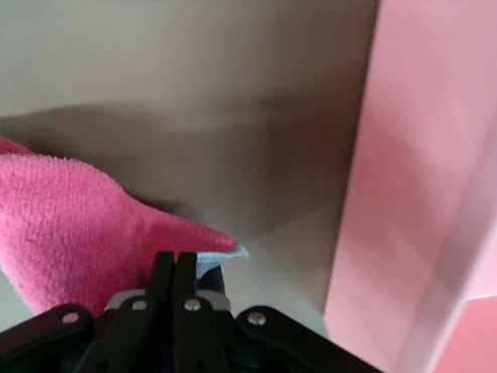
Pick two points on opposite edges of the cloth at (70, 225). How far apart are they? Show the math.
Actual size ~ 6.2 cm
Opposite edges: (29, 307), (98, 171)
Apparent size = sqrt((98 - 29)**2 + (307 - 171)**2) = 153 px
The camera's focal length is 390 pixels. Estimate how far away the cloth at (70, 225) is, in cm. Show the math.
Depth = focal length * actual size / apparent size = 390 * 6.2 / 153 = 15.8 cm
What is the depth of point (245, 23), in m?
0.180
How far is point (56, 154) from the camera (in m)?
0.201
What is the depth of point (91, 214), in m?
0.168
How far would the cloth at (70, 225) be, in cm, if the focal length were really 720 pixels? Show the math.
Depth = focal length * actual size / apparent size = 720 * 6.2 / 153 = 29.2 cm
